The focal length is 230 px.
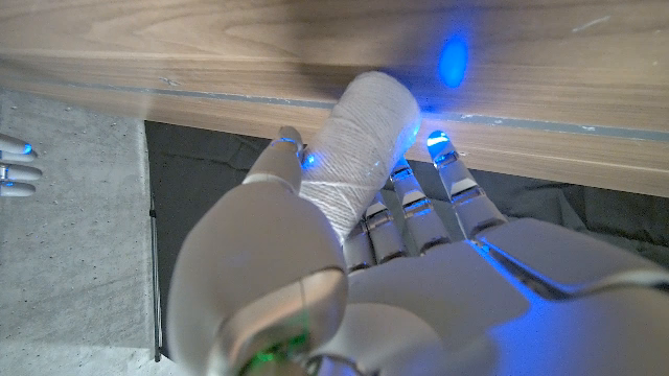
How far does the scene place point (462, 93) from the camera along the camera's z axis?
0.455ft

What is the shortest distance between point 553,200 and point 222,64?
0.578 m

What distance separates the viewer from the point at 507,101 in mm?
137

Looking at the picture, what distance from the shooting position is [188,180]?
76.1 cm

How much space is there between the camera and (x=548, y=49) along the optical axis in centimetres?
9.0

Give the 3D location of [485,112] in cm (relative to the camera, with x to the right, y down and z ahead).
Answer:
(10.2, -5.5, 15.8)

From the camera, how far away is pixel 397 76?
0.420 feet

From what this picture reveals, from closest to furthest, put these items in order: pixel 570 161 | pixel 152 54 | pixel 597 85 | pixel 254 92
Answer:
pixel 597 85, pixel 152 54, pixel 254 92, pixel 570 161

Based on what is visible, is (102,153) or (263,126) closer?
(263,126)

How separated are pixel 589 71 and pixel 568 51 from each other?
20 mm

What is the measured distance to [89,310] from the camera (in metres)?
0.749

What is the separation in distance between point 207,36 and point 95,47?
0.126 meters

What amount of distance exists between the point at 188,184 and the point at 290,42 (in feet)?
2.605

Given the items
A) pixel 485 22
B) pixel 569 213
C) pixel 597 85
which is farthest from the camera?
pixel 569 213

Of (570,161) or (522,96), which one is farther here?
(570,161)

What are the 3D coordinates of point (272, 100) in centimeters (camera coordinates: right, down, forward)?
(-6.2, -8.9, 22.6)

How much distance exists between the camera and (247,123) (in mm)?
388

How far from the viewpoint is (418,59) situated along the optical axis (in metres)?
0.112

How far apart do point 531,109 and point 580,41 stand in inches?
2.61

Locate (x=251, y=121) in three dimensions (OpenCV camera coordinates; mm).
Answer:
(-131, -112, 361)

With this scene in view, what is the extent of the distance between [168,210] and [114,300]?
1.121 ft

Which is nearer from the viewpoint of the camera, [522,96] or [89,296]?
[522,96]

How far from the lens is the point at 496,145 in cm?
23.4
